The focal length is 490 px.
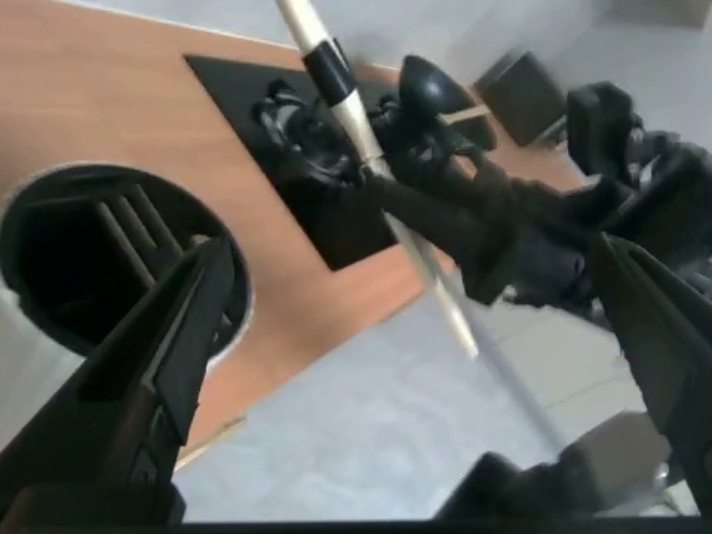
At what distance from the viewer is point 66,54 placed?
62.3 cm

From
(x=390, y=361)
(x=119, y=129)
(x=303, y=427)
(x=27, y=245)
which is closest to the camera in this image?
(x=27, y=245)

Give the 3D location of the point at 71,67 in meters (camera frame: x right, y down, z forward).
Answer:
(-0.355, -0.250, 0.618)

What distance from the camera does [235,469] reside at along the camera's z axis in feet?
4.25

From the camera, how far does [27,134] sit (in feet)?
1.71

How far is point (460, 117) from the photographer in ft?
3.37

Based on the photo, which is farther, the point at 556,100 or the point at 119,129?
the point at 556,100

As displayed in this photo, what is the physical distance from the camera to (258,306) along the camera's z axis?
1.983 feet

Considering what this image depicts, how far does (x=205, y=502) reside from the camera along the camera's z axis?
120.4cm

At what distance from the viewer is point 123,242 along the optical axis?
290 mm

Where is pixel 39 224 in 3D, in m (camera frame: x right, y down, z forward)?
(-0.167, -0.022, 0.261)

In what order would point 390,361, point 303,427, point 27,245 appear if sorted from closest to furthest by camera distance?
point 27,245 → point 303,427 → point 390,361

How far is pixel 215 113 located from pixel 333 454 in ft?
3.77

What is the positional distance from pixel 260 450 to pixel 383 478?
1.618ft

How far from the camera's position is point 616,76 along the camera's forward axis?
1947mm

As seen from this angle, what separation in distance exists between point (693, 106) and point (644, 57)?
0.906 feet

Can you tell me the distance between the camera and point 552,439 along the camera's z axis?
2378mm

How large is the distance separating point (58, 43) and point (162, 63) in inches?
5.89

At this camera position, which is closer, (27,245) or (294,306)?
(27,245)

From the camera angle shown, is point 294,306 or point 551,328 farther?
point 551,328

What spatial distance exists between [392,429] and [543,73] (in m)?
1.40

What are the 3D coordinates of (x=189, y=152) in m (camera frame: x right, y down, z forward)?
(-0.229, -0.159, 0.678)

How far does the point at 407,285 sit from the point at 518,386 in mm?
1741
